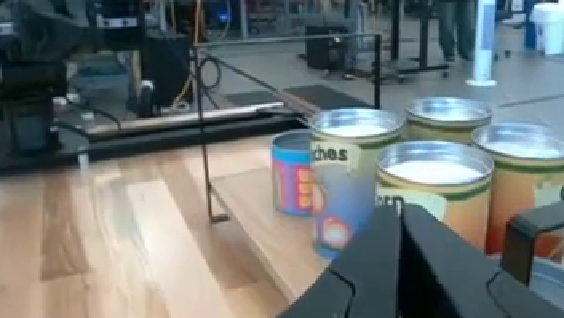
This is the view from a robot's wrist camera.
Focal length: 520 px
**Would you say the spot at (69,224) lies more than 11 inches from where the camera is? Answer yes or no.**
yes

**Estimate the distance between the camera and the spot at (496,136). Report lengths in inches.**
12.9 inches

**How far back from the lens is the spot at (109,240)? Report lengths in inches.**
20.8 inches

